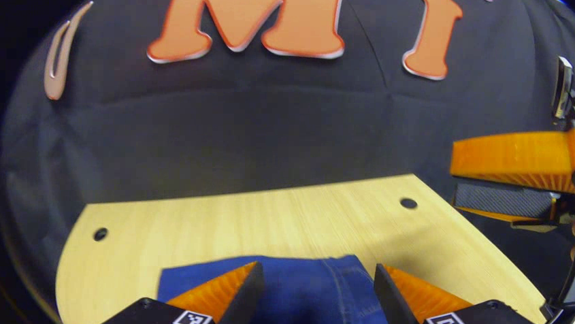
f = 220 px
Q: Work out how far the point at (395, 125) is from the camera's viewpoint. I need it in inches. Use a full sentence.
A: The depth at the point at (395, 125) is 17.8 in.
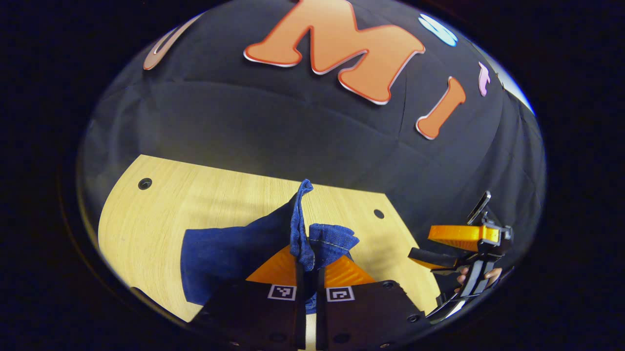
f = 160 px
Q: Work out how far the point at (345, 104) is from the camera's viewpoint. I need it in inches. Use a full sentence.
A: The depth at the point at (345, 104) is 14.1 in.
